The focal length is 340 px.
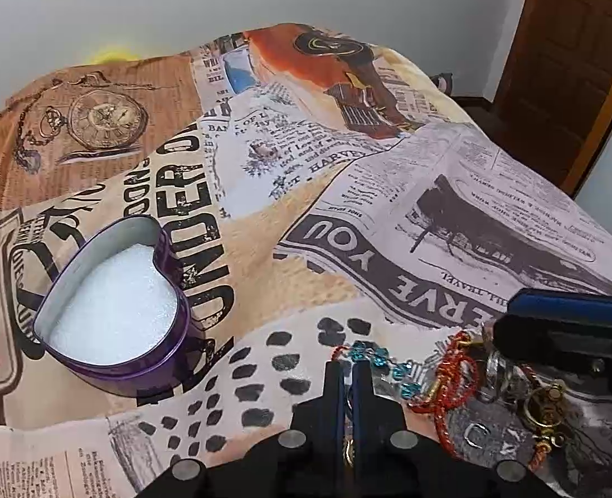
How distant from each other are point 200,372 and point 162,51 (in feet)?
4.349

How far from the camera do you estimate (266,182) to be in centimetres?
25.5

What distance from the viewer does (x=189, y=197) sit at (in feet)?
0.806

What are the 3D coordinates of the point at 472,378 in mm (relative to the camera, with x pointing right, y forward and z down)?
(68, 122, 53)

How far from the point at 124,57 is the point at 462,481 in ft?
4.687

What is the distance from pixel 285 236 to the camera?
0.642 feet

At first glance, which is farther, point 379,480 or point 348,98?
point 348,98

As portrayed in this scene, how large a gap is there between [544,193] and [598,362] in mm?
266

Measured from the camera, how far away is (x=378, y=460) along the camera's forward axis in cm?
7.1

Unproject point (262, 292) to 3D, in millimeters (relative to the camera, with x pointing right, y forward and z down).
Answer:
(-21, 165, 21)

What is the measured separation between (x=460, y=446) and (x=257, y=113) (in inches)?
13.34

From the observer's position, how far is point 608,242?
0.716ft

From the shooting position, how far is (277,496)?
2.31 inches

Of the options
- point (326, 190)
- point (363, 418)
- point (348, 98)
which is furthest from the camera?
point (348, 98)

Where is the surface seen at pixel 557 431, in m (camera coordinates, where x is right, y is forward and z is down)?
(0.099, 0.094, 0.071)

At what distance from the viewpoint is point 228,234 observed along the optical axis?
22.7 cm

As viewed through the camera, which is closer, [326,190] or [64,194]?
[326,190]

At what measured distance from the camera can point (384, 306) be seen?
6.13 inches

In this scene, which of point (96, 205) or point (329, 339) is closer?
point (329, 339)

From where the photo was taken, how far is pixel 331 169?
23.3 cm

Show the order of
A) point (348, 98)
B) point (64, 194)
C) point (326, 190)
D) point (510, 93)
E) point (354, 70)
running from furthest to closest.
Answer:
point (510, 93) → point (354, 70) → point (348, 98) → point (64, 194) → point (326, 190)

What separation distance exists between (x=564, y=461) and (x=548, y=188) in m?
0.283

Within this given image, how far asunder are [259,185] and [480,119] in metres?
2.016
